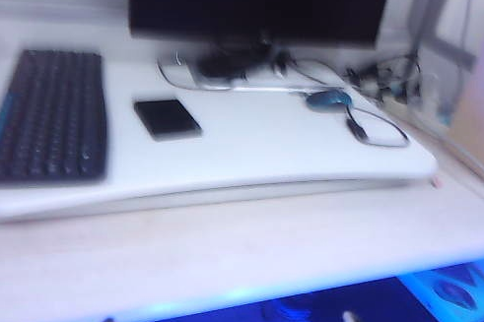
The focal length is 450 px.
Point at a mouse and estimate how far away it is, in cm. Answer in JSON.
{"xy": [331, 99], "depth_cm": 88.6}
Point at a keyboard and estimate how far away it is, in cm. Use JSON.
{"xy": [49, 133], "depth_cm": 62.1}
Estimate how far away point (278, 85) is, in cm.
96.5
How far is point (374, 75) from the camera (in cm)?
115.9
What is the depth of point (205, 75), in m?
0.930
